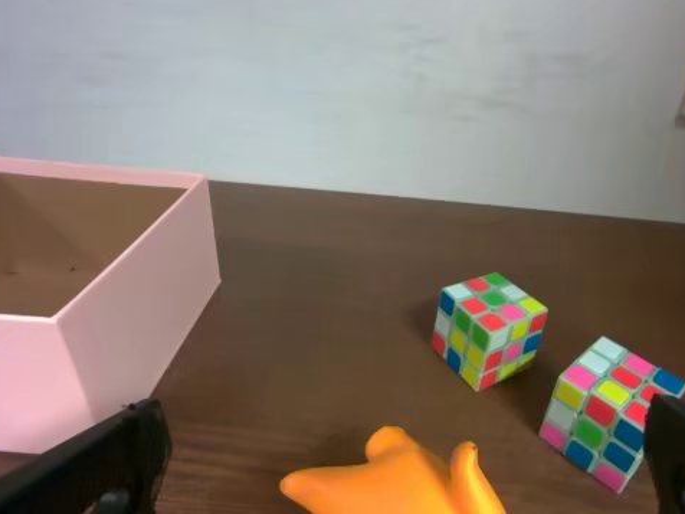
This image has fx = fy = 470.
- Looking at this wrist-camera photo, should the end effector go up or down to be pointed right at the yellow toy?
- down
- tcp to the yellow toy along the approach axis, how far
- roughly 2.6 in
